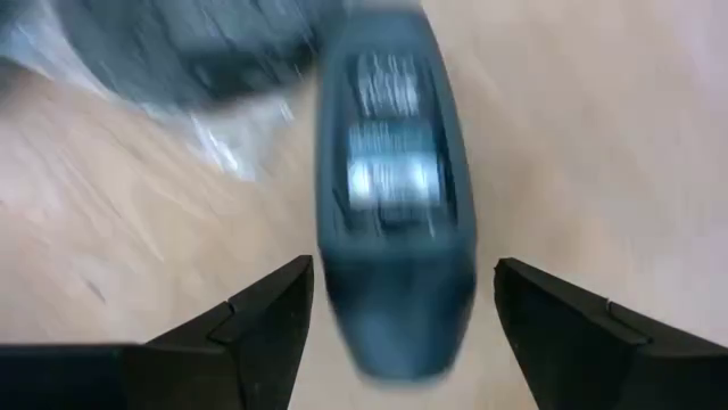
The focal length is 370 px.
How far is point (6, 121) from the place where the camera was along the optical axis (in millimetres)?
146

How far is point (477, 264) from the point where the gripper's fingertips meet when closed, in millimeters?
41

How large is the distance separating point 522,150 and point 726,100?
63mm

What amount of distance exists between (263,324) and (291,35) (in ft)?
0.30

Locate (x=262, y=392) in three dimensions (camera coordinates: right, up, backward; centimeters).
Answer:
(-1.9, -3.5, -6.9)

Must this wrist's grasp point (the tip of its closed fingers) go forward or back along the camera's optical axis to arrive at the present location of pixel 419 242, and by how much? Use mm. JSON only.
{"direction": "back", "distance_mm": 23}

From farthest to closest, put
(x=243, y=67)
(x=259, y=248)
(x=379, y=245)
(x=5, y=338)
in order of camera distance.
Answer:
(x=5, y=338) > (x=259, y=248) > (x=243, y=67) > (x=379, y=245)

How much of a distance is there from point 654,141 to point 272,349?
0.441ft

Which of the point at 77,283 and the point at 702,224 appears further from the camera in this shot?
the point at 77,283

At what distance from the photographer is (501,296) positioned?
0.10 m

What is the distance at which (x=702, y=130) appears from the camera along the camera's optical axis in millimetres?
119

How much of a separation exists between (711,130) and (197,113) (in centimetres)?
17.6

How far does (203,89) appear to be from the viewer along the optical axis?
0.13 metres

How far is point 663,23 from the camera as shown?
0.11 metres

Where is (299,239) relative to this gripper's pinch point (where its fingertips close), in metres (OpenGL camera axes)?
(-0.036, 0.006, -0.033)

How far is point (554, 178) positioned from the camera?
127 millimetres

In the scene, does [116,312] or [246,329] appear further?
[116,312]

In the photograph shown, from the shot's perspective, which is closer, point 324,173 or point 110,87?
point 324,173

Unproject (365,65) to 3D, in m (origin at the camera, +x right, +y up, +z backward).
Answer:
(0.000, 0.036, -0.093)

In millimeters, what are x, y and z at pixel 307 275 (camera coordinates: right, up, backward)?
(-15, -18, -97)

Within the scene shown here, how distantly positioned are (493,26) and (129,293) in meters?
0.18

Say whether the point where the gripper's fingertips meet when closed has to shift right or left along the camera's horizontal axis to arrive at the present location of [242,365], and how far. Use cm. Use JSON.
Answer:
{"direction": "left", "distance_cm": 3.1}

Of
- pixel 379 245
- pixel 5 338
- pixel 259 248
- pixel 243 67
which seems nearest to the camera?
pixel 379 245

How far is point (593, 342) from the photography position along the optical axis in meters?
0.07

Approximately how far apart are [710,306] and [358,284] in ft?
0.43

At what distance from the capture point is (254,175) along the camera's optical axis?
0.14m

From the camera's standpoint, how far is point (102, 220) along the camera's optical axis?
15.0cm
